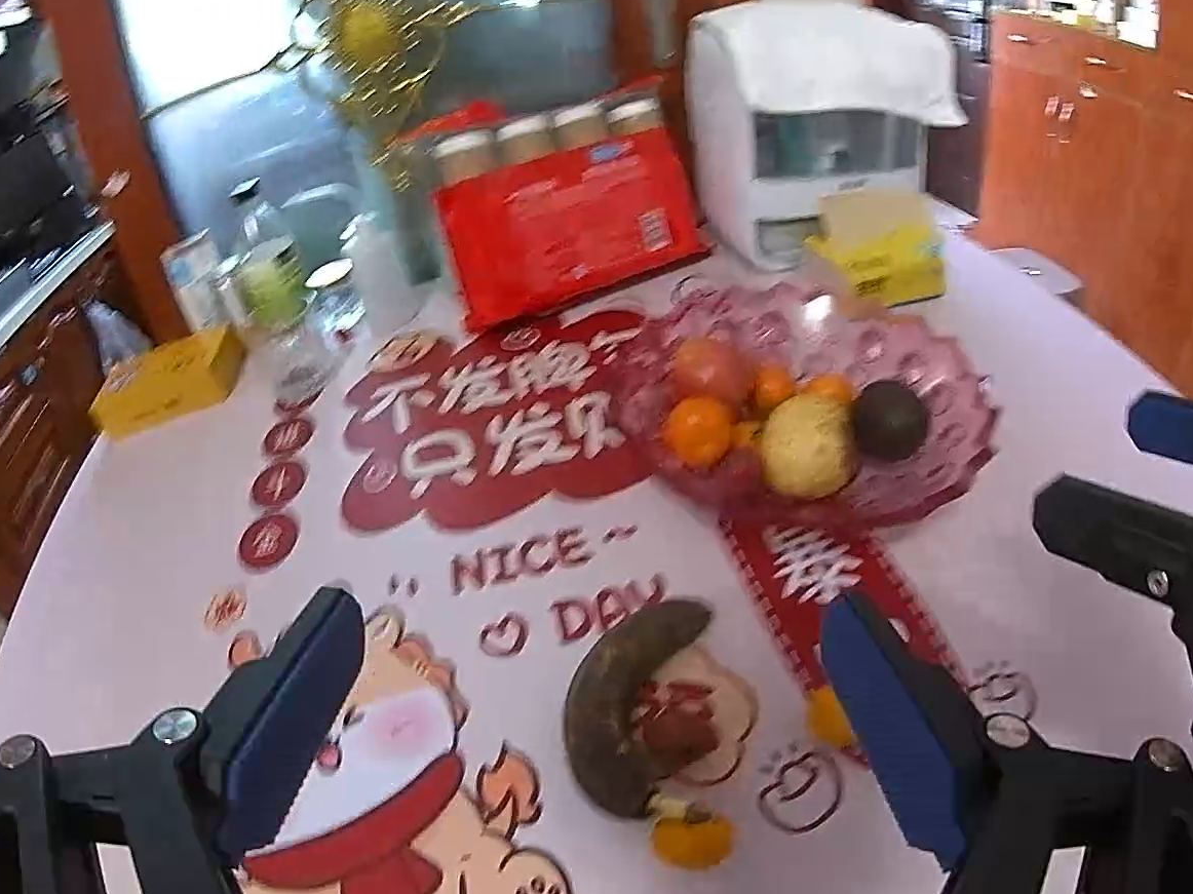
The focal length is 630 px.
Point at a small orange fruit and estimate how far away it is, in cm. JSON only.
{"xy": [699, 424], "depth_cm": 39.6}
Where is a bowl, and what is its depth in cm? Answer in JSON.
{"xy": [796, 327], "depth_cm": 51.1}
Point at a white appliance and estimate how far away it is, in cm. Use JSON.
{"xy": [807, 100], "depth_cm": 52.8}
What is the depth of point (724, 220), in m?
0.68
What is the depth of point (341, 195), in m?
0.60
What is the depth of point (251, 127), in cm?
63.2
